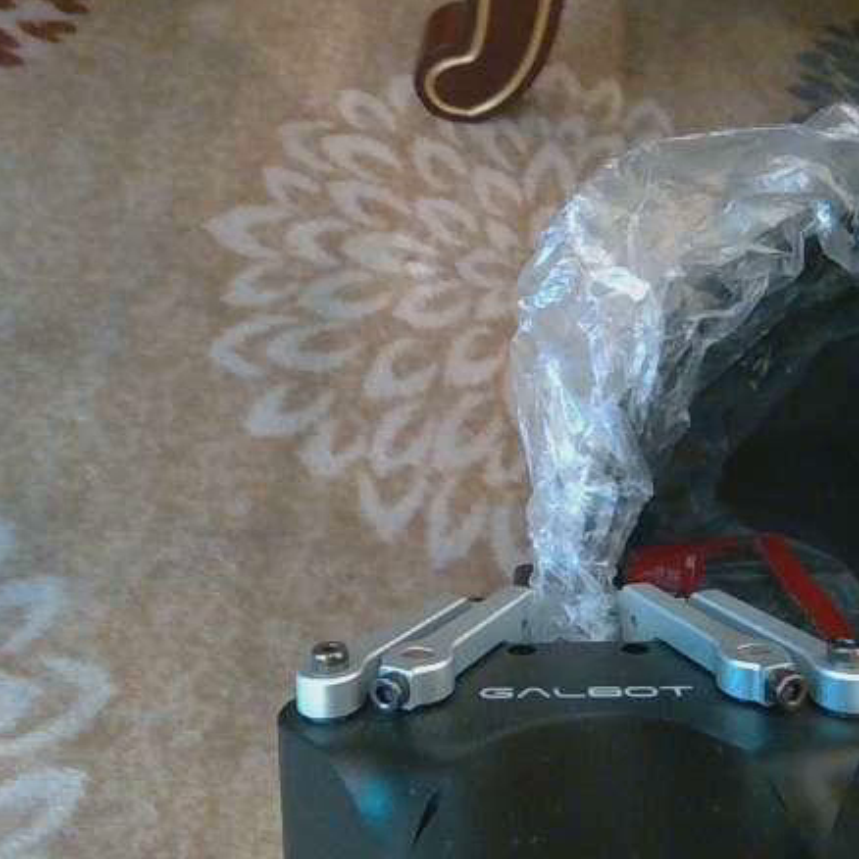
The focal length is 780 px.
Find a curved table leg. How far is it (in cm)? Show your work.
Position in the image: (485, 44)
Endpoints: (452, 4), (555, 29)
Size in the image = sqrt((555 - 452)^2 + (29 - 4)^2) = 106 px
True size ≈ 8.0 cm
Depth = focal length * true size / size in the image = 780 * 8.0 / 106 = 58.9 cm
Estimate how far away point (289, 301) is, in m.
0.516
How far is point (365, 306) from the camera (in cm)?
52.7
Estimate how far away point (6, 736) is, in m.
0.375
